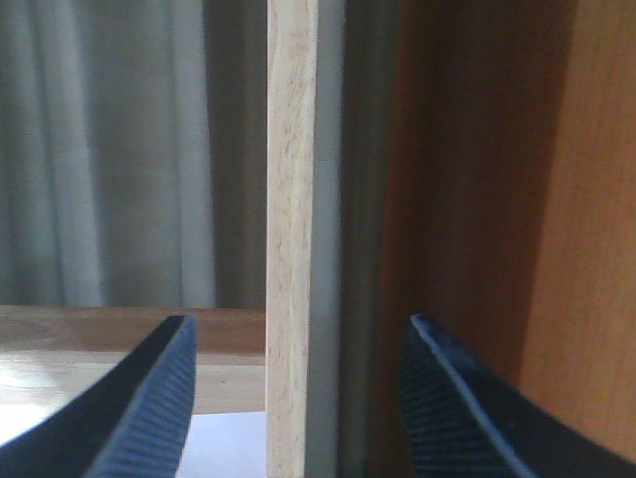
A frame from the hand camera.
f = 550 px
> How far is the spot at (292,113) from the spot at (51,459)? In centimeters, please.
12.1 cm
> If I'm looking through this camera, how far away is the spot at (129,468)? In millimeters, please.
80 mm
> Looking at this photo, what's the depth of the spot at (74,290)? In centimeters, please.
63.1 cm
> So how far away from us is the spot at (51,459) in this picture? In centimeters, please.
7.0 cm
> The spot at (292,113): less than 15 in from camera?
Yes
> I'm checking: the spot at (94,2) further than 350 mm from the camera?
Yes
